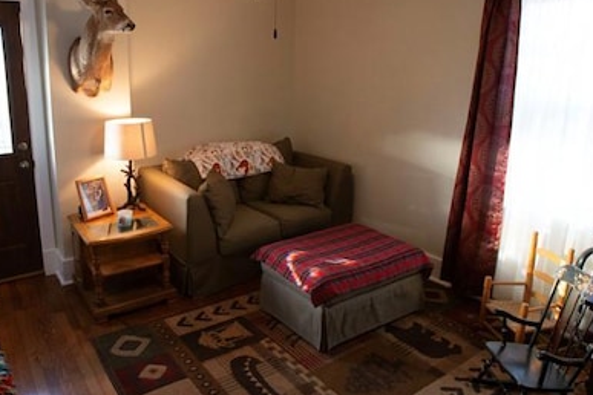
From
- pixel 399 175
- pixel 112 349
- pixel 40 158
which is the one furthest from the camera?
pixel 399 175

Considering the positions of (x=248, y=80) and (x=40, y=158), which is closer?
(x=40, y=158)

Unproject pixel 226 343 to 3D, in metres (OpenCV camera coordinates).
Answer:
(-0.45, 0.90, 2.75)

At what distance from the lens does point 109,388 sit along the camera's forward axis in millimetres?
2312

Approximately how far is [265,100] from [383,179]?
1445mm

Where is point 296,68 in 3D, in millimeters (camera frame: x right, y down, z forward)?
(-17, -1368, 4503)

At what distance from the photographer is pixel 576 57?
2.71m

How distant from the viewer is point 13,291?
3114 millimetres

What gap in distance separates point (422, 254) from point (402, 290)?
0.27 metres

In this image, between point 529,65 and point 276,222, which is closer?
point 529,65

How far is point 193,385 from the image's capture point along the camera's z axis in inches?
93.8

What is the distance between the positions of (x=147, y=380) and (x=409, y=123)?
264 cm

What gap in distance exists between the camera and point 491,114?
10.1 ft

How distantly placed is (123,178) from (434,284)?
2604 millimetres

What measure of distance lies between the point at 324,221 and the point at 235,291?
100cm

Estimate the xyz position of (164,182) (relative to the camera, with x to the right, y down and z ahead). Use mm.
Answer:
(-1031, -115, 3261)

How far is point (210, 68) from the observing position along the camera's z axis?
389cm

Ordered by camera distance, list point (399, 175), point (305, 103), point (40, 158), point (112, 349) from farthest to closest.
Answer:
point (305, 103) > point (399, 175) > point (40, 158) > point (112, 349)

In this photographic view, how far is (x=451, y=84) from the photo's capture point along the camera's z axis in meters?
3.29

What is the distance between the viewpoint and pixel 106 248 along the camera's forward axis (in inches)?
121

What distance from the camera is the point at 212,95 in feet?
13.0

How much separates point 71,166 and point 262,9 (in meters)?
2.36

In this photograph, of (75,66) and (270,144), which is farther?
(270,144)
